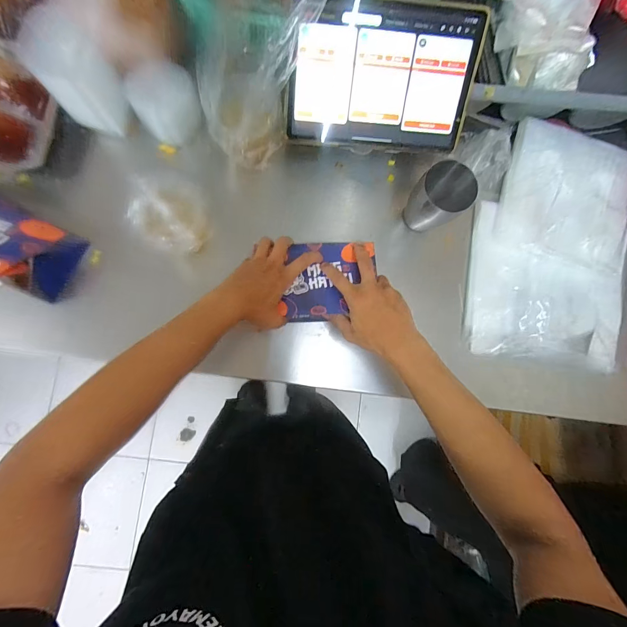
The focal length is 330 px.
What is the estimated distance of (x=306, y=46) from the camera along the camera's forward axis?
437mm

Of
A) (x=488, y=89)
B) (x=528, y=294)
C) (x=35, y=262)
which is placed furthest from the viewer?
(x=528, y=294)

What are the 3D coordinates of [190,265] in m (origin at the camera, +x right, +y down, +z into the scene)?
(-0.215, -0.084, 0.562)

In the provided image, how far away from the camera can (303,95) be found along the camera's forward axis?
462mm

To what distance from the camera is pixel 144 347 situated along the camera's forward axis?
0.317m

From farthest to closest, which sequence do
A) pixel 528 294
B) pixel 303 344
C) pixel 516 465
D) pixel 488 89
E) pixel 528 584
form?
pixel 303 344, pixel 528 294, pixel 488 89, pixel 516 465, pixel 528 584

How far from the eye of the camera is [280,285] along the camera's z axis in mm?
432

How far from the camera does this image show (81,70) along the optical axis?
1.349 feet

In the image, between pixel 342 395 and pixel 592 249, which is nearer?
pixel 592 249

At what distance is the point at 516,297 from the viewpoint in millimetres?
535

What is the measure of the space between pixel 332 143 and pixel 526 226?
0.340 metres

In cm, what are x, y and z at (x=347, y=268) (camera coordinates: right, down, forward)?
(4.7, -6.5, 47.3)

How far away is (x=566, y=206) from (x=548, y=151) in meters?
0.096

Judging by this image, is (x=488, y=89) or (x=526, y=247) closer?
(x=488, y=89)

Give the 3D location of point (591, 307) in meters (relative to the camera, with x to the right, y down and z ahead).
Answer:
(0.444, -0.010, 0.547)

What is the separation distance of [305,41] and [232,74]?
106mm

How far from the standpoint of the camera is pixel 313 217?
0.634m

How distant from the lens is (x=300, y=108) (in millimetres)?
468

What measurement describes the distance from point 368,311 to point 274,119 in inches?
11.79

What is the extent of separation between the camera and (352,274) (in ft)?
1.522

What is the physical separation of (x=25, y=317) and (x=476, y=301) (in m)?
0.737

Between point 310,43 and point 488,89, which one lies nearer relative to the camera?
point 310,43

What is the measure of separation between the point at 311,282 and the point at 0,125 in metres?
0.514
